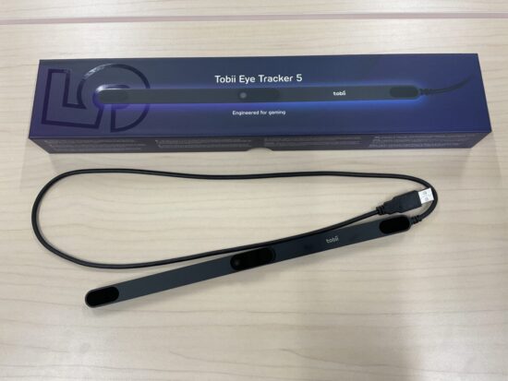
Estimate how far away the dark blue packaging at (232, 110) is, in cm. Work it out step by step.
Edges: (31, 108), (484, 99)
Real size ≈ 41.9 cm
Apparent size = √((484 - 31)² + (108 - 99)²) = 453 px
Focal length ≈ 430 px
Distance = focal length · real size / apparent size = 430 · 41.9 / 453 = 39.8 cm
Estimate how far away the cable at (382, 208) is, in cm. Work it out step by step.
Edges: (32, 211), (434, 211)
Real size ≈ 35.8 cm
Apparent size = 434 - 32 = 402 px
Distance = focal length · real size / apparent size = 430 · 35.8 / 402 = 38.3 cm
